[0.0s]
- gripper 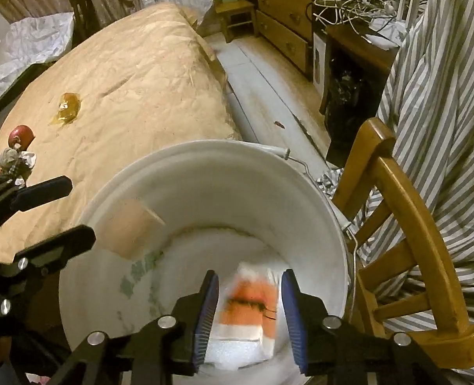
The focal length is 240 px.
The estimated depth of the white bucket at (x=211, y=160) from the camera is 0.23 m.
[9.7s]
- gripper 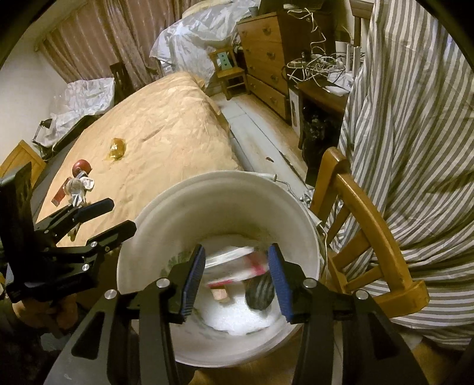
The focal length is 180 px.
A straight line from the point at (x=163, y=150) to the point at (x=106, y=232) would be 0.28 m long.
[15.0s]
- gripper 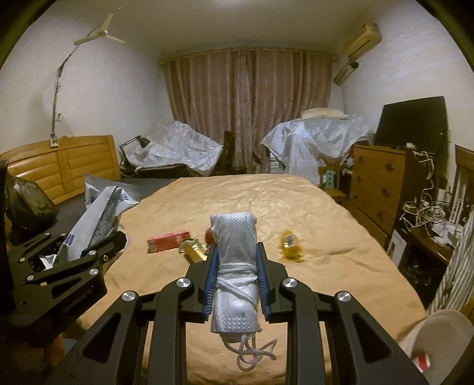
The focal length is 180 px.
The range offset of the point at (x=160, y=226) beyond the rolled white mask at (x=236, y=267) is 0.57 m.
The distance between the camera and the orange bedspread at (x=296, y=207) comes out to 0.79 m.
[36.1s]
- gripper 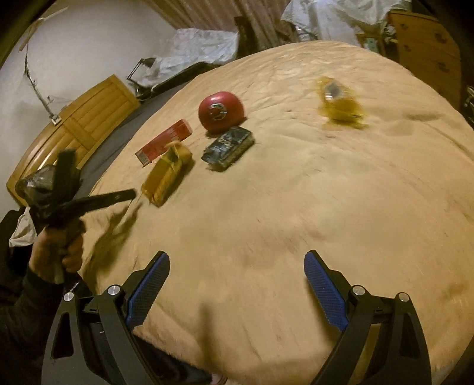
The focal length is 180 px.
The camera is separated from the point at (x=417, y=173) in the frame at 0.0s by 0.43 m.
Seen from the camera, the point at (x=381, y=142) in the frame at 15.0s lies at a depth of 1.24 m.
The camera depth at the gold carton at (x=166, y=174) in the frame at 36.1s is 0.26 m.
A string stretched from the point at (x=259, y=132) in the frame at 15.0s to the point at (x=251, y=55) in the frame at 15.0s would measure 1.31 m.
